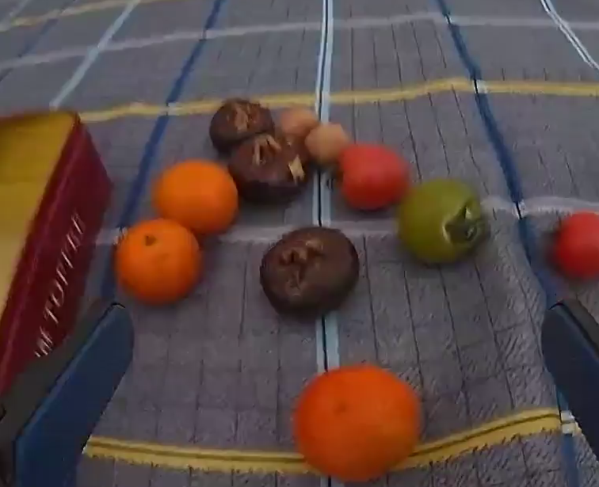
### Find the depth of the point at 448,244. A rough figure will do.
roughly 21 centimetres

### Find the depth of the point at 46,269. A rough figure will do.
roughly 20 centimetres

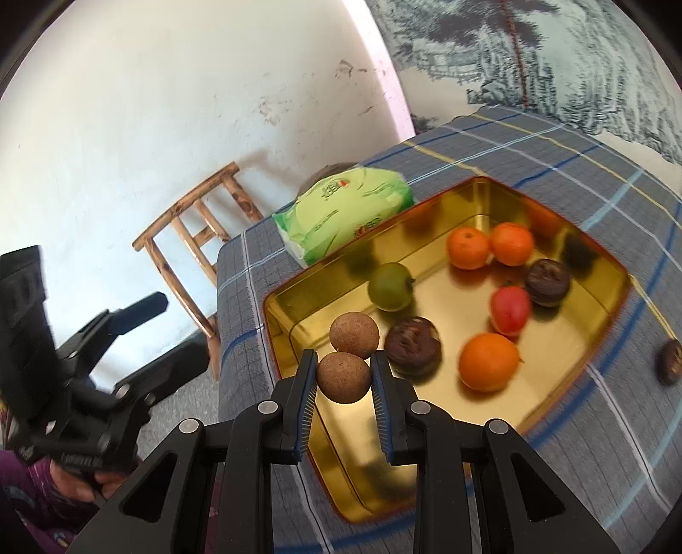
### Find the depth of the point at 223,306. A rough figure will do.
roughly 30 centimetres

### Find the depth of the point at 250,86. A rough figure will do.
roughly 63 centimetres

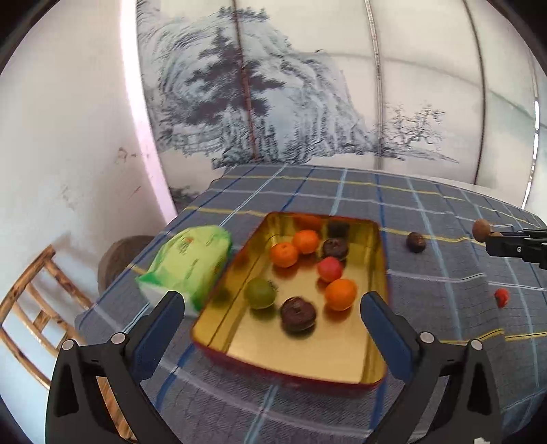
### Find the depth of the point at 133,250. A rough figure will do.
roughly 77 centimetres

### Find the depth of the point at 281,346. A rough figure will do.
roughly 20 centimetres

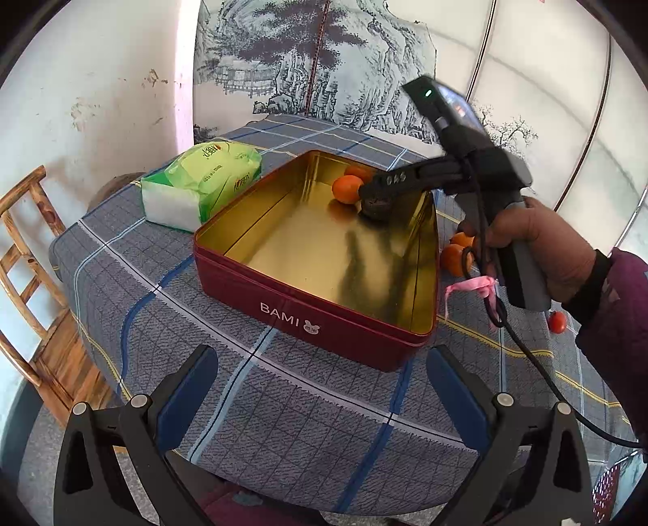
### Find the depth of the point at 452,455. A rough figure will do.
roughly 13 centimetres

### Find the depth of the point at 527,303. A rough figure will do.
roughly 15 centimetres

